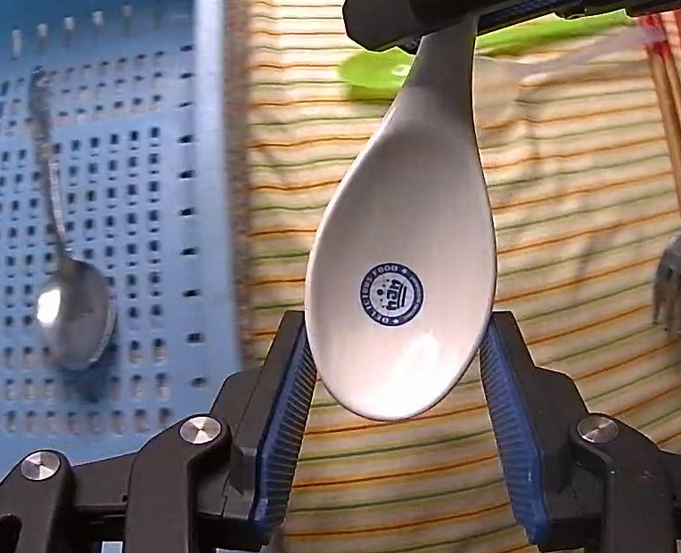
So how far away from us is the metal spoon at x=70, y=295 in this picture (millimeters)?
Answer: 204 millimeters
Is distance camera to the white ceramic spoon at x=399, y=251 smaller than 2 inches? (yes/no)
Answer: No
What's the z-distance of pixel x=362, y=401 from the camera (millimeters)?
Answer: 112 millimeters
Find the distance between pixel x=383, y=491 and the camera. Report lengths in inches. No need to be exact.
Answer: 7 inches
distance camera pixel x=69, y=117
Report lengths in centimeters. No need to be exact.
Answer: 24 centimeters
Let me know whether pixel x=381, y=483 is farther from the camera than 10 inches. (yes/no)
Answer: No
